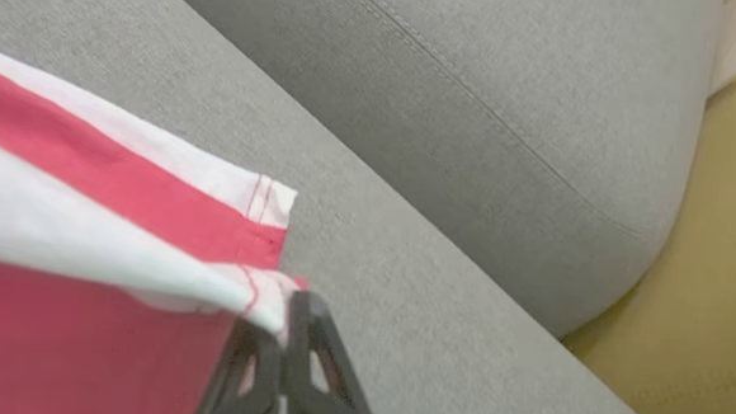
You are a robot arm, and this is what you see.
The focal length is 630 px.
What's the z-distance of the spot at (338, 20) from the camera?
43.8 cm
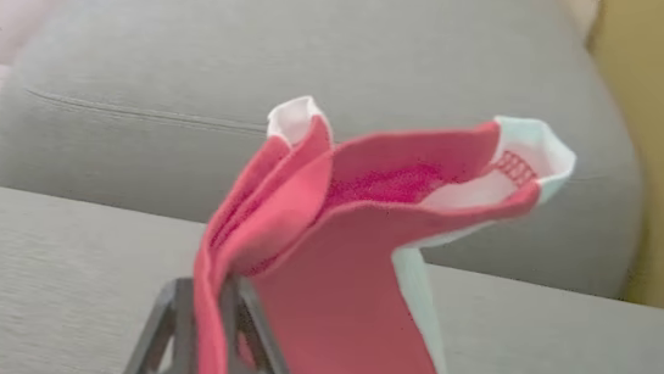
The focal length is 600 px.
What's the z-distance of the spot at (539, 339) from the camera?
29.9 cm
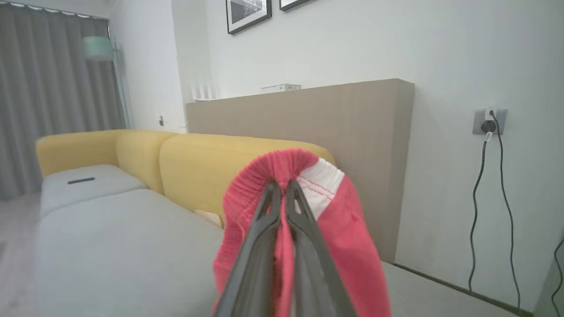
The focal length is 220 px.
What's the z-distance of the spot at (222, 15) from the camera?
159.5 cm
